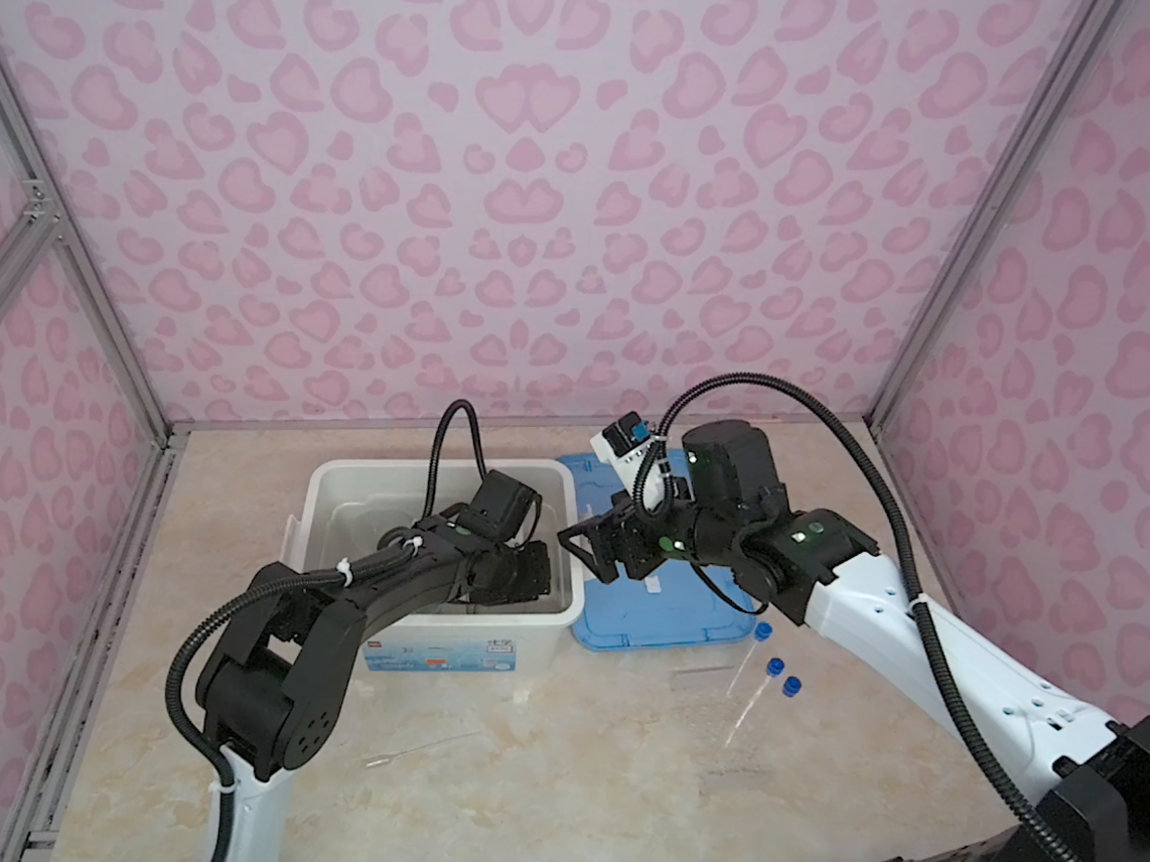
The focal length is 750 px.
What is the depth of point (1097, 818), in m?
0.402
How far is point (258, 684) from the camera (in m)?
0.545
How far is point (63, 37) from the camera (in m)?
0.825
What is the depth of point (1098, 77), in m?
0.826
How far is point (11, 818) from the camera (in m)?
0.889
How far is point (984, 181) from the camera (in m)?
0.955
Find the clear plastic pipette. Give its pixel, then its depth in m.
(376, 761), 0.880 m
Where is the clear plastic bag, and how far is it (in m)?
(719, 771), 0.843 m
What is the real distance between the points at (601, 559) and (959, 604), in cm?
66.8
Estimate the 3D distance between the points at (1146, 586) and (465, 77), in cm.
92.4
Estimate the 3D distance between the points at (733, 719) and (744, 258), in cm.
61.4
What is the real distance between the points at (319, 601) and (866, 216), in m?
0.883
